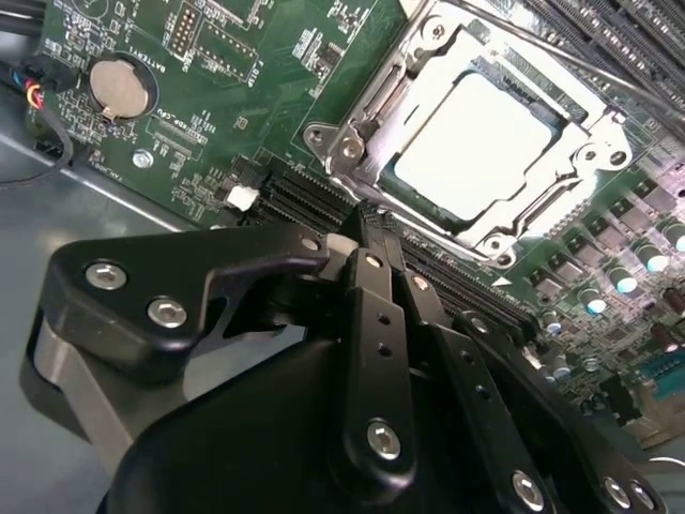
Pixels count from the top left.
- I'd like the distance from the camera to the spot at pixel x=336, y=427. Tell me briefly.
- I'd estimate 6.4 cm.
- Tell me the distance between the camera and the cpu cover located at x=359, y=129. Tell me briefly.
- Around 14.8 cm.
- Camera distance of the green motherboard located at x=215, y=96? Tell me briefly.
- Estimated at 15.0 cm.
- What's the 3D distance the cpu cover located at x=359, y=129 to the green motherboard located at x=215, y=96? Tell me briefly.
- Just about 5.2 cm.
